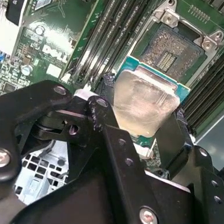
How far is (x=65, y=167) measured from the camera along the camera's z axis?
1.111 feet

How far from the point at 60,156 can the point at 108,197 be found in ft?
0.91

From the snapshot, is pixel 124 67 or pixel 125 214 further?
pixel 124 67

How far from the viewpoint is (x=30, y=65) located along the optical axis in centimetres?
24.6

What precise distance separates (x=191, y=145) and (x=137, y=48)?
13.2cm

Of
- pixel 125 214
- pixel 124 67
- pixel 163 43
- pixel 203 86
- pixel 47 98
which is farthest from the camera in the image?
pixel 203 86

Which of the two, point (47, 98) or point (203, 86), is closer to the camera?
point (47, 98)

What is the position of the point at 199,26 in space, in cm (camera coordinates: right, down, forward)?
(8.1, -8.0, 21.3)

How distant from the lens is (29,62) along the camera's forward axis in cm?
24.1

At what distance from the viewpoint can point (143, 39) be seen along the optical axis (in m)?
0.22

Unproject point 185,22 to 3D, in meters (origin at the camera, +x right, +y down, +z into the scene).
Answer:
(0.066, -0.080, 0.205)

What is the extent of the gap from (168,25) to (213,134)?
13.3 cm

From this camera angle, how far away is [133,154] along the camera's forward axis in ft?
0.28

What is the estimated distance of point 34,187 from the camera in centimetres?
29.1

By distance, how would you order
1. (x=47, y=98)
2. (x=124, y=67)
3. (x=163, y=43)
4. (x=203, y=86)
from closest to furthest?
(x=47, y=98)
(x=124, y=67)
(x=163, y=43)
(x=203, y=86)

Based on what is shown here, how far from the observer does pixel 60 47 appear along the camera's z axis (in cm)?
23.3

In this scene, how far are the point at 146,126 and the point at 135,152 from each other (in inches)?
2.80

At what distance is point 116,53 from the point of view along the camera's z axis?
23.1 cm

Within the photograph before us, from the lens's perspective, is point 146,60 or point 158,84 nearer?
point 158,84

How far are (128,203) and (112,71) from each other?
19.1 cm

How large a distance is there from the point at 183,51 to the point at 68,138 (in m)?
0.16

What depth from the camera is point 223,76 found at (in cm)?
23.6

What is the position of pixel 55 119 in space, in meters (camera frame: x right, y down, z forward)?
(-0.025, 0.003, 0.102)
